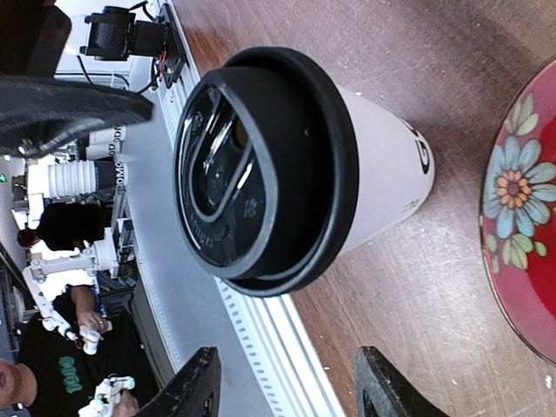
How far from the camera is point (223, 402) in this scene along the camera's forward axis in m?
0.42

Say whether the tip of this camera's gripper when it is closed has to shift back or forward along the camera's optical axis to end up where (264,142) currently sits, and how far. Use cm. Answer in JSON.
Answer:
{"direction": "back", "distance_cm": 2.3}

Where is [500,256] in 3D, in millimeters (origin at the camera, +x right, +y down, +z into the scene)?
(108, 25, 116)

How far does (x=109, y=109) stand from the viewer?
68 millimetres

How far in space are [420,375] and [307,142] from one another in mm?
188

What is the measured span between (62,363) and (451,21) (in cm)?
113.6

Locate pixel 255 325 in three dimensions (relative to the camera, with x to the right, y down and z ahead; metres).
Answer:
(-0.030, 0.133, 0.310)

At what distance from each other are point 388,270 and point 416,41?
0.15m

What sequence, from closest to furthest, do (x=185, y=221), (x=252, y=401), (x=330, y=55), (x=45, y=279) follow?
1. (x=185, y=221)
2. (x=330, y=55)
3. (x=252, y=401)
4. (x=45, y=279)

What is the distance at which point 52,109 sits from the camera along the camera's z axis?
2.38 inches

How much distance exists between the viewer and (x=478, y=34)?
4.69 inches

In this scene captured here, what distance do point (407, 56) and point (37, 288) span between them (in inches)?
43.04

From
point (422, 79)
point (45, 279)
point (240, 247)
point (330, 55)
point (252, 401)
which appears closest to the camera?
point (240, 247)

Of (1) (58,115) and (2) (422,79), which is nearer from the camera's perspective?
(1) (58,115)

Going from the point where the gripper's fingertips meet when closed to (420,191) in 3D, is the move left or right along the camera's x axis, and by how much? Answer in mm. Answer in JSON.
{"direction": "right", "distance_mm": 68}

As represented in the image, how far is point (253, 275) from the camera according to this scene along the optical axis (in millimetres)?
88

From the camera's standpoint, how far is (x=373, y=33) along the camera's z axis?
169 millimetres

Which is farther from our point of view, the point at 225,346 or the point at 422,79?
the point at 225,346

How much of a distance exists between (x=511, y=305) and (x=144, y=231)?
2.199 feet

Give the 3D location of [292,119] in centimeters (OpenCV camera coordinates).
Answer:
(0.3, -2.2, 7.4)

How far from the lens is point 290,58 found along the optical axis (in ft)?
0.26

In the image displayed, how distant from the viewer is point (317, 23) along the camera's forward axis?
203 millimetres

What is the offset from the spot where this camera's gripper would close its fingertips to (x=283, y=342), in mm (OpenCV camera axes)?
(-1, 85, 187)

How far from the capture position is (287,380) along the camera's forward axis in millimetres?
281

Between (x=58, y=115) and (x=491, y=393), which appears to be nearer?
(x=58, y=115)

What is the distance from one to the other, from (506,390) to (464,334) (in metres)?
0.05

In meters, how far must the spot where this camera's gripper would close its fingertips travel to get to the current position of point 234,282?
0.03
